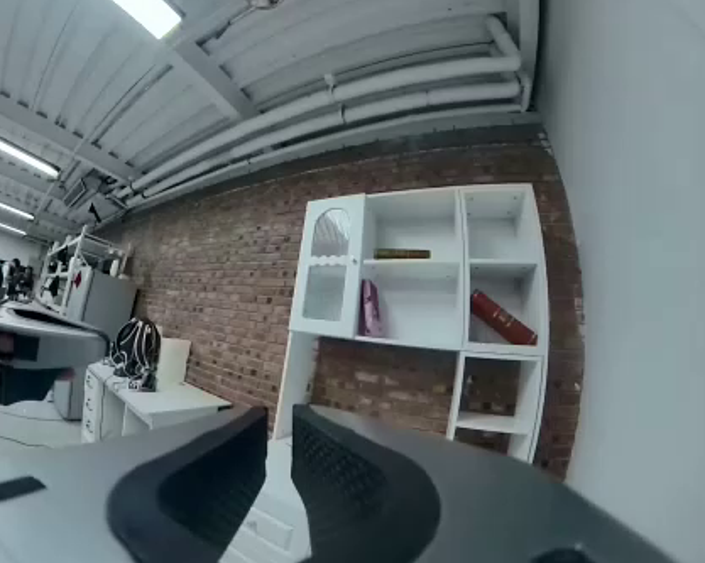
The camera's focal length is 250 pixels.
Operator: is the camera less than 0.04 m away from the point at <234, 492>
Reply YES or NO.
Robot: NO
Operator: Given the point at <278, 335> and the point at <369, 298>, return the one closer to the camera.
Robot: point at <369, 298>
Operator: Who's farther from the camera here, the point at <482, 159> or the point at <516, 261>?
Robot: point at <482, 159>
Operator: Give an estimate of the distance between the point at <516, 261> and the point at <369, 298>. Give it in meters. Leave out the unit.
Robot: 0.572
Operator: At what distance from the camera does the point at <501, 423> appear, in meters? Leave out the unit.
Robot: 0.862
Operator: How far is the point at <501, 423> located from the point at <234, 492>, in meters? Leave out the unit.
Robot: 1.086
